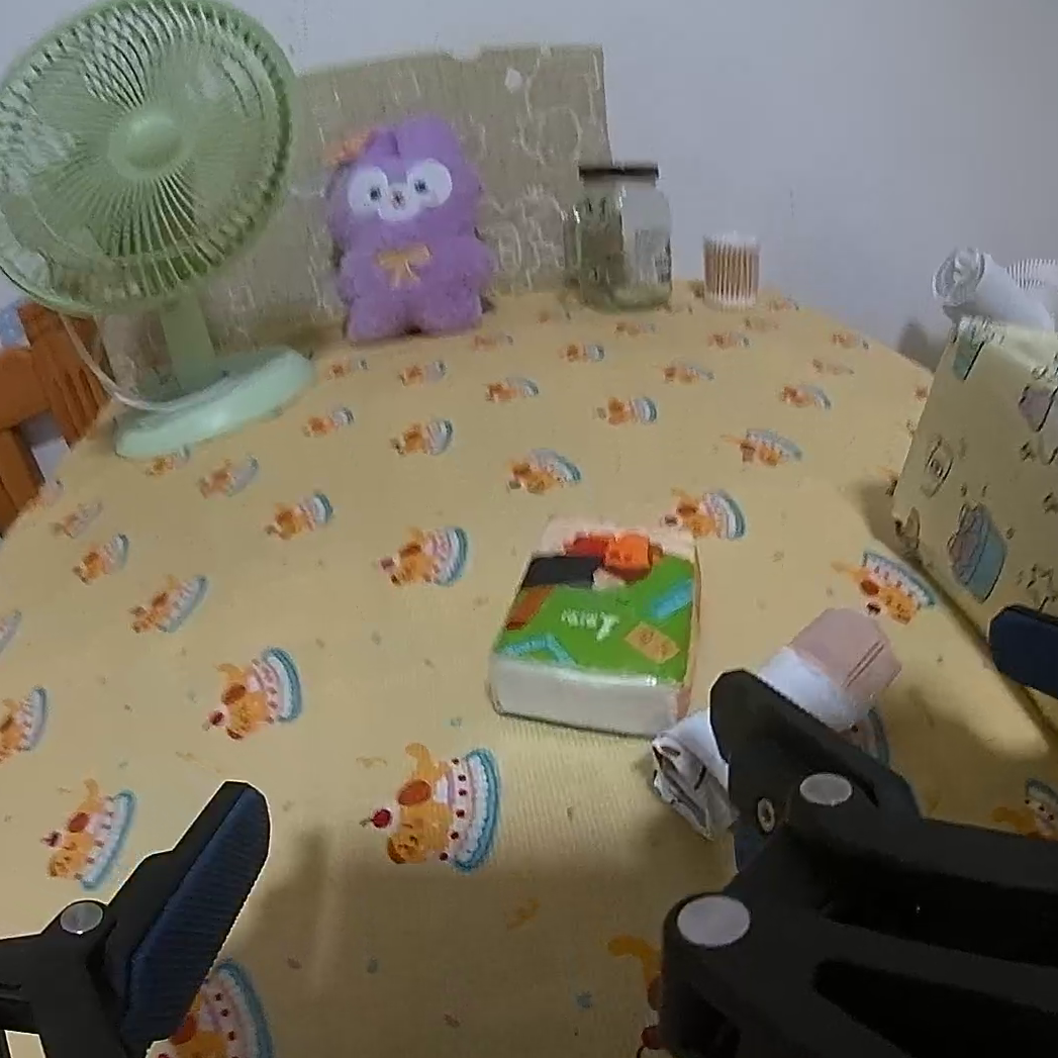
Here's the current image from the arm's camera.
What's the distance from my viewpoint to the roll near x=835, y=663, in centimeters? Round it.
About 16 cm.
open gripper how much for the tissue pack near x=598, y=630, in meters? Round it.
About 0.05 m.
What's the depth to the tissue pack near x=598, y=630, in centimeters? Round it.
About 17 cm.
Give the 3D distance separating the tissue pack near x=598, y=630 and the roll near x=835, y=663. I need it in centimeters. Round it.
About 7 cm.
